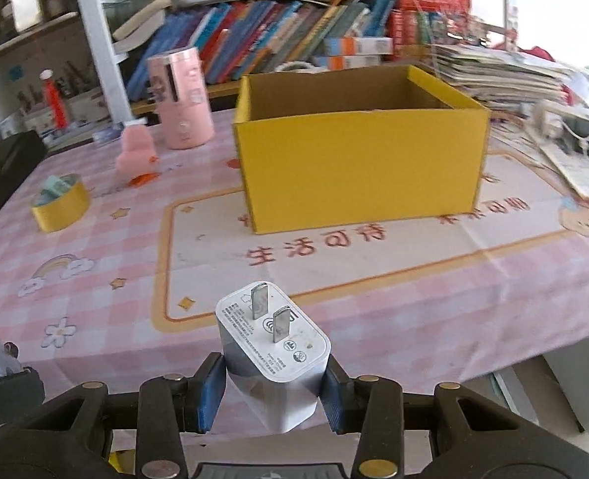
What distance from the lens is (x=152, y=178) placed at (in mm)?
508

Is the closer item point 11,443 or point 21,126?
point 11,443

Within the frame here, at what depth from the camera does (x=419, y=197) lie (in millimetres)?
357

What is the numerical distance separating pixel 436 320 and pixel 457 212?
13.2 centimetres

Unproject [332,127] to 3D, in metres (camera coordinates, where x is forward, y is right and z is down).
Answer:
(0.306, 0.033, -0.096)

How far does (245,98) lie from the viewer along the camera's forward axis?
1.345 ft

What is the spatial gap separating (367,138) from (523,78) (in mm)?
519

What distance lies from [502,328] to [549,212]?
0.157 meters

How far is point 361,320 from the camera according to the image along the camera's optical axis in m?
0.284

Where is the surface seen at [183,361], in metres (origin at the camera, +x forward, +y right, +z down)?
(0.273, -0.088, 0.095)

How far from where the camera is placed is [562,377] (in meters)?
0.861

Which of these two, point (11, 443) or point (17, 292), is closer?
point (11, 443)

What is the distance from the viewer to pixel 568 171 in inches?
17.14

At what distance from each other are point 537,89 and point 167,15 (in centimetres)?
78.9

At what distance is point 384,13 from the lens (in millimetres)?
753

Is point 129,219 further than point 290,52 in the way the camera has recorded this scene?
No

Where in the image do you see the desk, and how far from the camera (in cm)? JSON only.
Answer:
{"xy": [381, 301], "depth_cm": 28.9}

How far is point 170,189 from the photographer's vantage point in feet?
1.553
